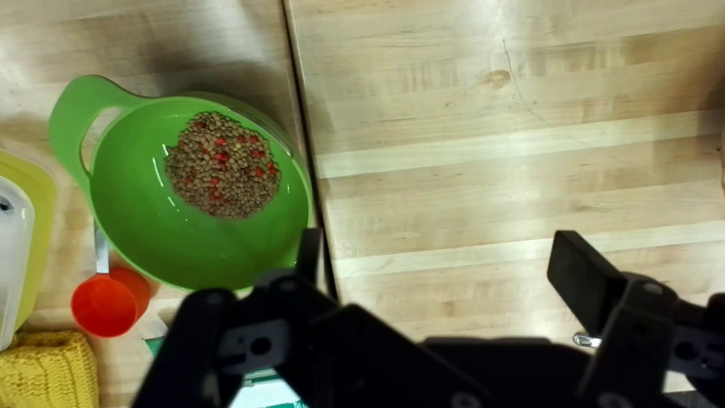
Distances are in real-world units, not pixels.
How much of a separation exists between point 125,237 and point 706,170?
1.928 feet

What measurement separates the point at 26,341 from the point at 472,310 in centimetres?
54.9

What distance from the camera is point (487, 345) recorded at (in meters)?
0.095

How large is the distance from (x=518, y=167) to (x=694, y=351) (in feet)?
1.117

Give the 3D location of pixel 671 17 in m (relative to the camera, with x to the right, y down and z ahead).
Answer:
(0.274, -0.167, 0.370)

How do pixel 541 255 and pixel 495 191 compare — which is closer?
pixel 495 191

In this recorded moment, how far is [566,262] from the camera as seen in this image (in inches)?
5.89

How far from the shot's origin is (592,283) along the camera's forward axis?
0.436 ft

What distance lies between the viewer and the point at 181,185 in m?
0.418

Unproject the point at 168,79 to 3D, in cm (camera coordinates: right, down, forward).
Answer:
(-18.1, -11.6, 38.6)

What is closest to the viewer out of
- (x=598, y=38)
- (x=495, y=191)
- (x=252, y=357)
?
(x=252, y=357)

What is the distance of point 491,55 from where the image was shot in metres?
0.383

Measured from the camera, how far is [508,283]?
0.508 metres

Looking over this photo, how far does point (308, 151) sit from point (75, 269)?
309mm

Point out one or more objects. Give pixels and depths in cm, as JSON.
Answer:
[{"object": "red measuring cup", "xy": [110, 302], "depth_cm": 48.2}]

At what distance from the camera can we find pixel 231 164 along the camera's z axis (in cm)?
41.2

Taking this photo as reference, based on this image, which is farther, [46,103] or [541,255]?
[541,255]

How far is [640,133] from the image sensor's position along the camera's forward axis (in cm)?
42.1
